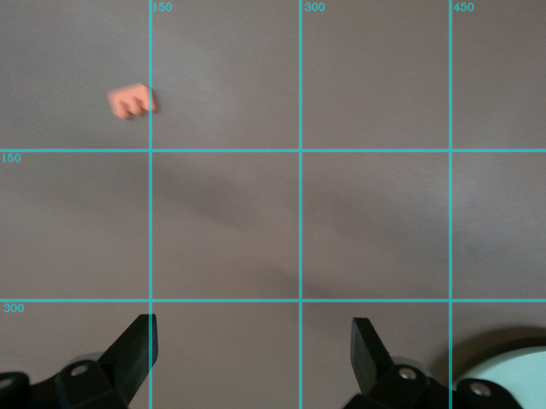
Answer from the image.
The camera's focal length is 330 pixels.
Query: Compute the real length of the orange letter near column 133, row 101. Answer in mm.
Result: It's about 38 millimeters long.
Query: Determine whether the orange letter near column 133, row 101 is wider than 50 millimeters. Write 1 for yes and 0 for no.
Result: 0
